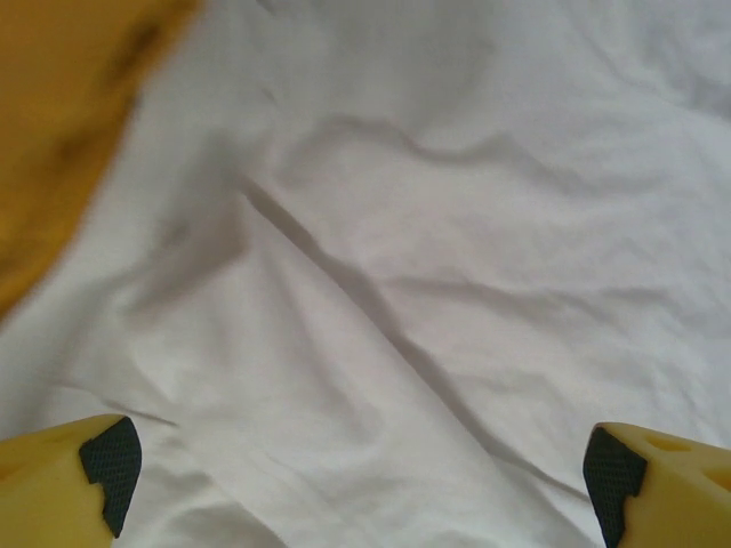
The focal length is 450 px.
**please estimate depth for the spot at (x=376, y=345)
a: 0.199 m
b: 0.099 m**
a

**Judging by depth only, is the spot at (x=468, y=395) nearer to the viewer than the mustard-yellow shirt at (x=57, y=113)?
a: Yes
b: No**
b

**Tell me how far into the scene the spot at (x=569, y=371) sits, measured from the camera.
a: 0.602 m
b: 0.234 m
c: 0.376 m**
b

**Measure the spot at (x=208, y=212) to the mustard-yellow shirt at (x=57, y=113), straight line.
a: 0.109 m
b: 0.056 m**
b

**Need depth of the spot at (x=267, y=32) from the camera.
a: 0.173 m
b: 0.082 m**
a

**Any idea how far the spot at (x=498, y=531) is from the spot at (x=267, y=32)?
a: 0.395 m
b: 0.256 m**
b

**How far is the spot at (x=481, y=514) from where the picture was taken?
a: 0.056 m
b: 0.225 m
c: 0.112 m**
b

